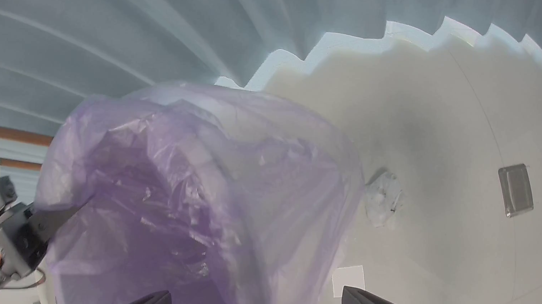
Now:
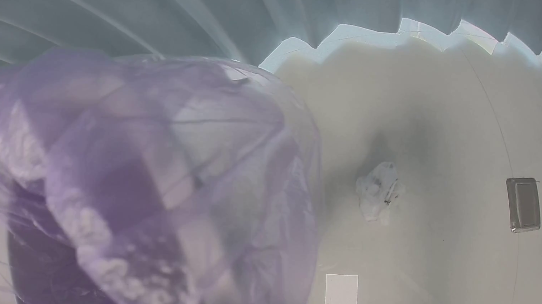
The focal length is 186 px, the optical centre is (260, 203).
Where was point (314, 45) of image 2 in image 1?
[302, 57]
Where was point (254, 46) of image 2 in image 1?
[243, 63]
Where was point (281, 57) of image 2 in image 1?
[270, 70]
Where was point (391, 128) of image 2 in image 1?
[387, 135]
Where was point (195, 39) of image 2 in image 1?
[181, 60]
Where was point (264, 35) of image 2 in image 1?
[251, 51]
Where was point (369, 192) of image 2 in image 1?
[374, 202]
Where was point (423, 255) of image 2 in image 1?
[428, 251]
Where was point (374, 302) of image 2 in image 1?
[390, 299]
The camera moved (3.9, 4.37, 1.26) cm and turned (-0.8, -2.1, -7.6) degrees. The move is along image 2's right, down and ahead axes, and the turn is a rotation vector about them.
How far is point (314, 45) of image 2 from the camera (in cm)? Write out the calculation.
Match in image 1: (302, 57)
Lens distortion: too large to triangulate
Depth ≈ 43.3 cm
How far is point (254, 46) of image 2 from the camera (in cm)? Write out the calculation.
Match in image 1: (243, 63)
Lens distortion: too large to triangulate
Depth ≈ 44.8 cm
